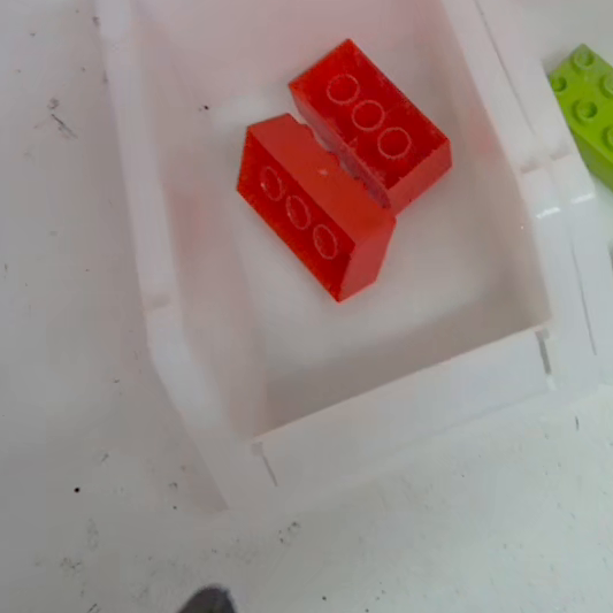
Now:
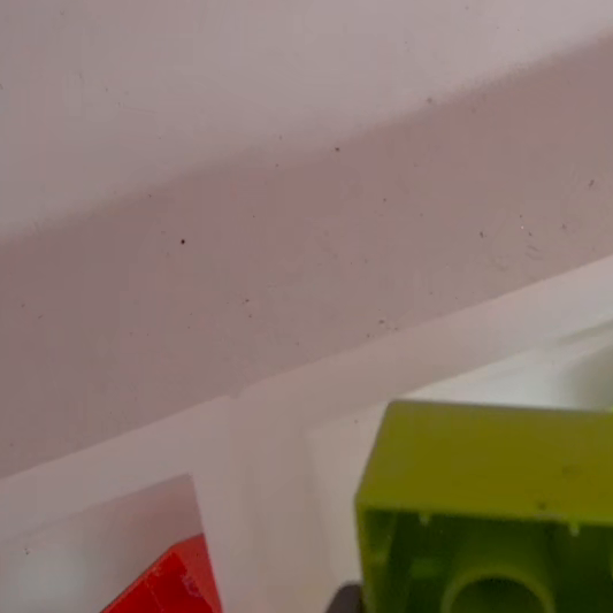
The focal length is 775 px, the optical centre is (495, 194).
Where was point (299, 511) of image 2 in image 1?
out of view
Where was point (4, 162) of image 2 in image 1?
out of view
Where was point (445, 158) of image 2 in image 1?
out of view
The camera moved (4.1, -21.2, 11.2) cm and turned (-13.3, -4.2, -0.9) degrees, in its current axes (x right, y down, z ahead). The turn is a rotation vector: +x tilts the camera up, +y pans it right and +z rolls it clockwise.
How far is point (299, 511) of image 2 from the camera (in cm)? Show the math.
Same point in image 1: out of view, so can't triangulate
Depth ≈ 13.6 cm
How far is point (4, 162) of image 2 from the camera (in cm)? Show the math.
Same point in image 1: out of view, so can't triangulate
Depth ≈ 24.5 cm
